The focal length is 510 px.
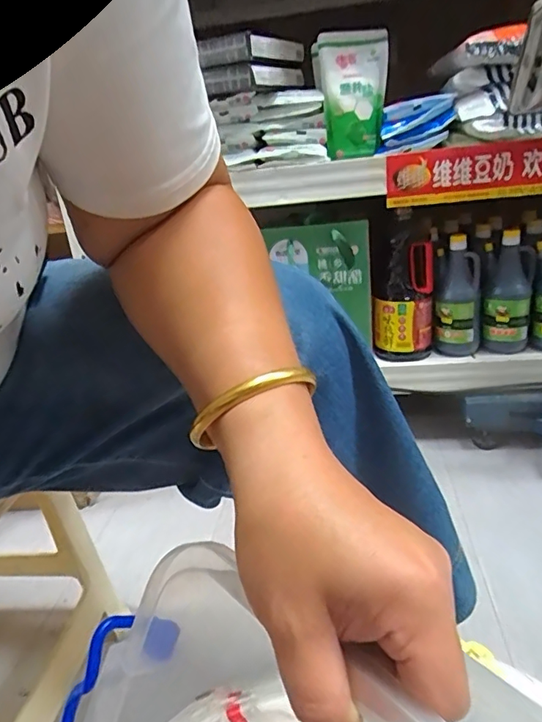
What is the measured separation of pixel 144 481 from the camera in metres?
0.41

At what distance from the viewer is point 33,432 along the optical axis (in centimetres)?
36.9

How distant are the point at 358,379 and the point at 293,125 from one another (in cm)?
69.1

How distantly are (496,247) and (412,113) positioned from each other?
0.990 feet

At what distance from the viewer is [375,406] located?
381mm

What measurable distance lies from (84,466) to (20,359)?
9.6 centimetres

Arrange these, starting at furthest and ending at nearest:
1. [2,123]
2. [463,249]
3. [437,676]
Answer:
[463,249], [2,123], [437,676]

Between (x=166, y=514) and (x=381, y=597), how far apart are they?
0.79 m

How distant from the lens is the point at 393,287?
96.3 cm

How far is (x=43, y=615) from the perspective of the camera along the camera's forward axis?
731 millimetres

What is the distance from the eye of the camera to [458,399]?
99.1 cm

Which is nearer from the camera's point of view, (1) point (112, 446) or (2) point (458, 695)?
(2) point (458, 695)

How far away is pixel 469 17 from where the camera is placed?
0.91m

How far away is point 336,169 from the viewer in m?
0.91

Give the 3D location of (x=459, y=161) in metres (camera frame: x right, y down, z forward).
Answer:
(0.320, -0.339, 0.860)

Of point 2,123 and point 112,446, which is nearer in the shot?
point 2,123

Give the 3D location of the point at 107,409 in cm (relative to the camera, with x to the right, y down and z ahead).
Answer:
(-11.5, 3.4, 35.5)

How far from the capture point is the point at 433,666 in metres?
0.17

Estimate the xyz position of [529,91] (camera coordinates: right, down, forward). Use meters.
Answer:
(0.376, -0.391, 0.736)

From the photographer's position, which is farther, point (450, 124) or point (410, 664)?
point (450, 124)

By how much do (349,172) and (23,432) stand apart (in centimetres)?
73.3

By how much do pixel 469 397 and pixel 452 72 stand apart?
23.74 inches

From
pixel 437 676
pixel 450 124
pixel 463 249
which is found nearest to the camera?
pixel 437 676
